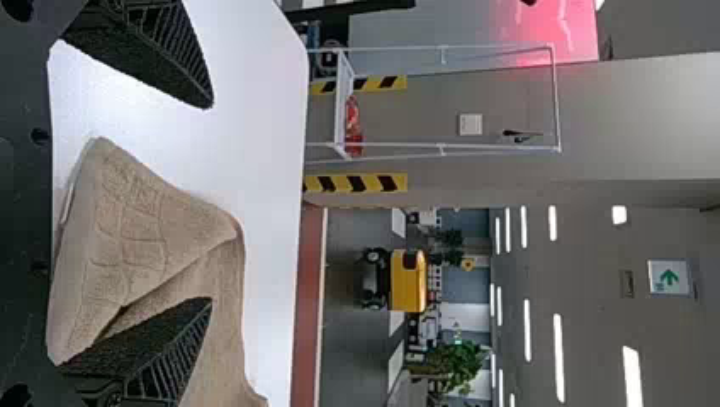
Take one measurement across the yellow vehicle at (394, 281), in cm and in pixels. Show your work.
Actual size ≈ 72.5 cm
Edge pixels: (393, 308), (396, 249)
Size in pixels = √((396 - 393)² + (308 - 249)²) = 59 px
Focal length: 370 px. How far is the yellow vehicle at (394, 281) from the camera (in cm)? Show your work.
Distance from the camera = focal length × actual size / size in pixels = 370 × 72.5 / 59 = 454.7 cm
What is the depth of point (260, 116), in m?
0.49
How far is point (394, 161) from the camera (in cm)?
219.4
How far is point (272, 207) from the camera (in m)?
0.52
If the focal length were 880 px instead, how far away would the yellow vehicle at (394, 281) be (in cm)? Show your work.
Distance from the camera = focal length × actual size / size in pixels = 880 × 72.5 / 59 = 1081.4 cm
